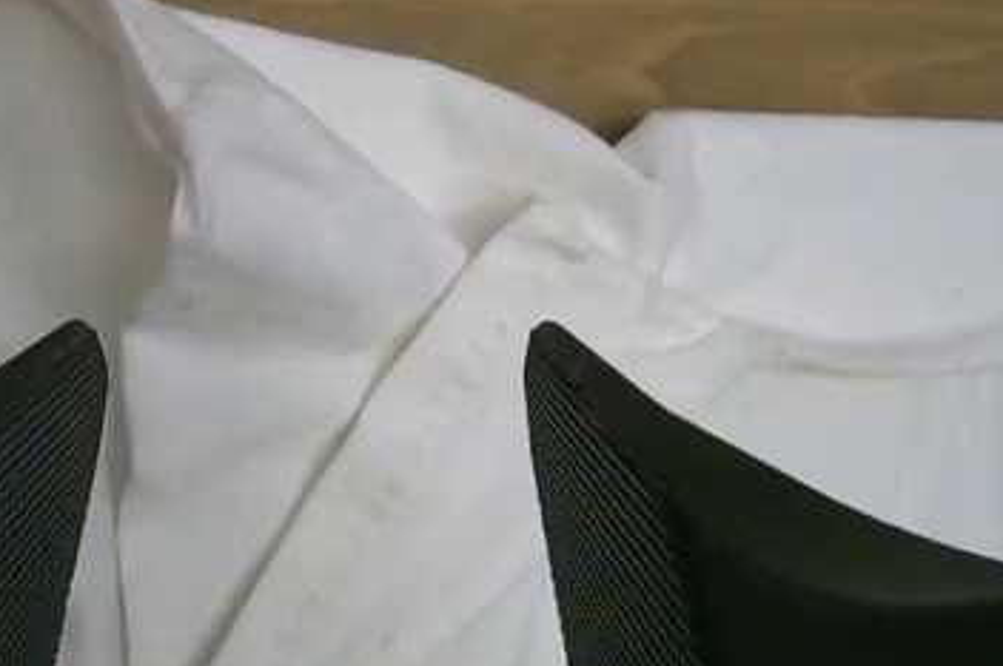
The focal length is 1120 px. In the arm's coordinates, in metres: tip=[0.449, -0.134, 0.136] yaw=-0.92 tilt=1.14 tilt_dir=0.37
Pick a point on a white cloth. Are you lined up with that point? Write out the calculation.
White cloth: pixel (984, 331)
Going straight down, the gripper lands at: (61, 379)
Offset right in the picture ≈ 0.351 m
Offset up in the picture ≈ 0.023 m
Picture right, in the arm's axes = (cos(yaw), sin(yaw)) = (cos(-0.92), sin(-0.92)) = (0.606, -0.796)
Picture up, in the arm's axes = (-sin(yaw), cos(yaw)) = (0.796, 0.606)
Move = offset right × picture right + offset up × picture up = 0.351 × (0.606, -0.796) + 0.023 × (0.796, 0.606) = (0.231, -0.265) m
Target = tip + move = (0.449, -0.134) + (0.231, -0.265) = (0.680, -0.399) m
Distance to move = √(0.231² + (-0.265)²) = 0.352 m
Lined up (within 0.02 m)? 0.352 ≥ 0.02, so no
